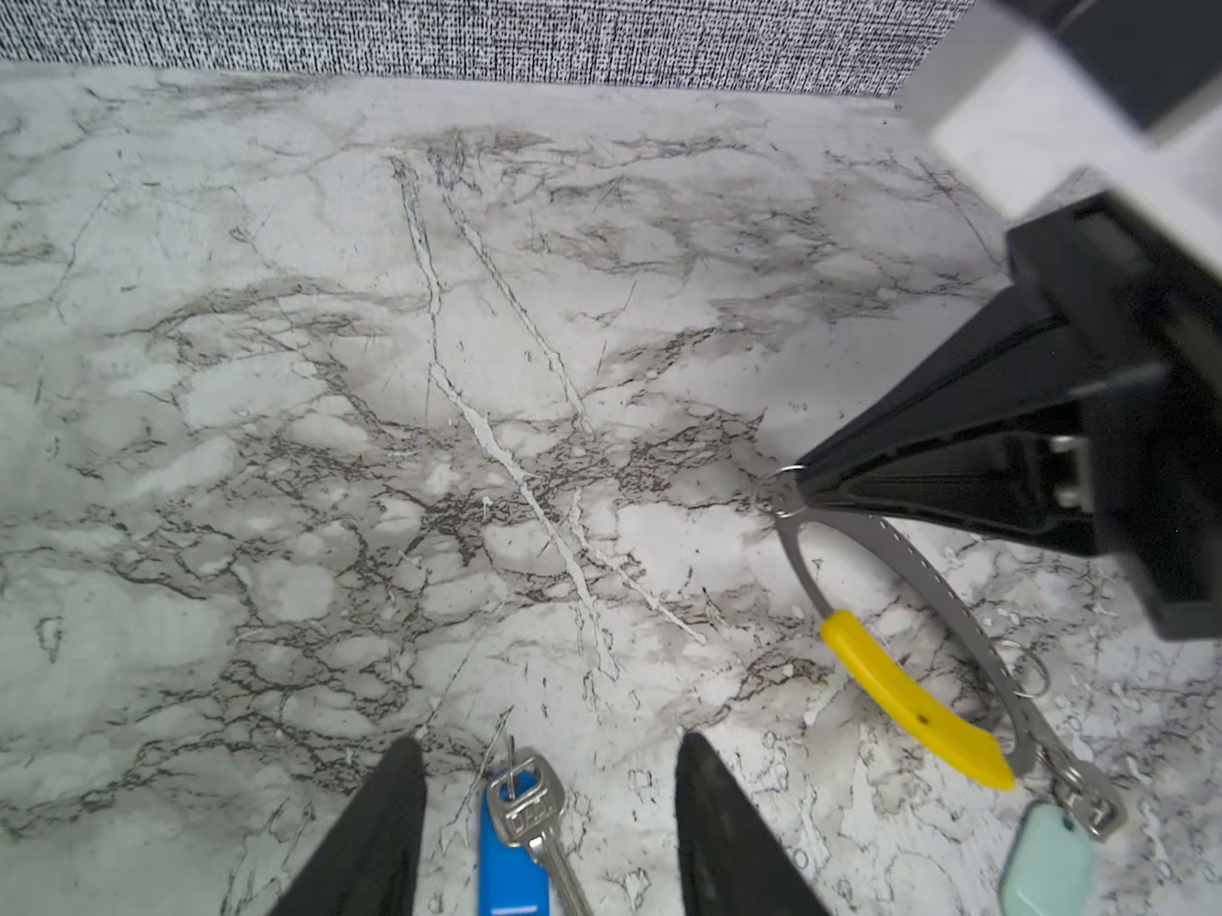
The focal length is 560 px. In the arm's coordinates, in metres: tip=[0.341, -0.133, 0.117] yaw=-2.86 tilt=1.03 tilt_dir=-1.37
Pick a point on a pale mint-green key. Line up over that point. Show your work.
Pale mint-green key: at (1045, 882)
Going straight down, the gripper lands at: (499, 795)
Gap right in the picture ≈ 0.195 m
Gap up in the picture ≈ -0.026 m
Picture right, in the arm's axes = (cos(yaw), sin(yaw)) = (cos(-2.86), sin(-2.86)) = (-0.961, -0.278)
Picture up, in the arm's axes = (-sin(yaw), cos(yaw)) = (0.278, -0.961)
Move = gap right × picture right + gap up × picture up = 0.195 × (-0.961, -0.278) + (-0.026) × (0.278, -0.961) = (-0.195, -0.029) m
New position = tip + move = (0.341, -0.133) + (-0.195, -0.029) = (0.146, -0.162) m
Distance to move = √((-0.195)² + (-0.029)²) = 0.197 m
Lined up to begin with (within 0.02 m)? 0.197 ≥ 0.02, so no
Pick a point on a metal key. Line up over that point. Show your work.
Metal key: at (526, 816)
Going straight down, the gripper lands at: (499, 795)
Gap right in the picture ≈ 0.009 m
Gap up in the picture ≈ -0.006 m
Picture right, in the arm's axes = (cos(yaw), sin(yaw)) = (cos(-2.86), sin(-2.86)) = (-0.961, -0.278)
Picture up, in the arm's axes = (-sin(yaw), cos(yaw)) = (0.278, -0.961)
Move = gap right × picture right + gap up × picture up = 0.009 × (-0.961, -0.278) + (-0.006) × (0.278, -0.961) = (-0.010, 0.003) m
New position = tip + move = (0.341, -0.133) + (-0.010, 0.003) = (0.331, -0.130) m
Distance to move = √((-0.010)² + 0.003²) = 0.010 m
Lined up to begin with (within 0.02 m)? 0.010 < 0.02, so yes
